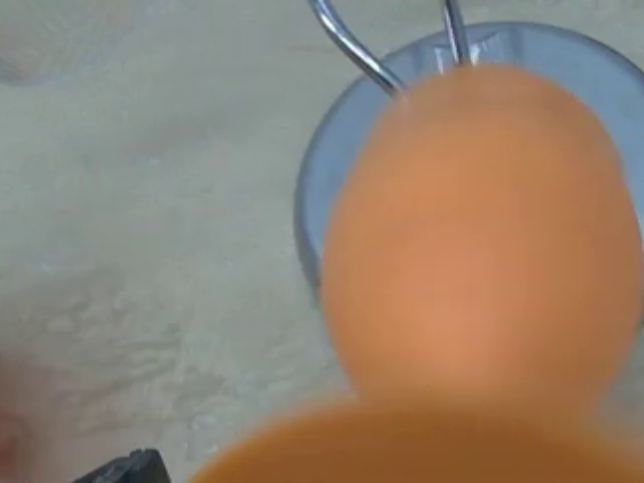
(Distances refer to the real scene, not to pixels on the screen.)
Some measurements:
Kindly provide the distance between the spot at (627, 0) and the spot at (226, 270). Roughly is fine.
approx. 8 inches
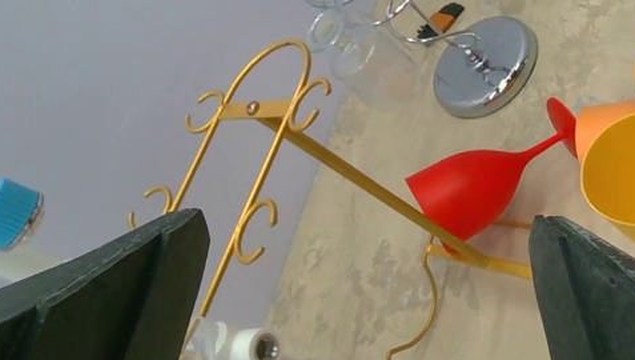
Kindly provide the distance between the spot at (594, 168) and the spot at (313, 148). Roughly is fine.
approx. 7 inches
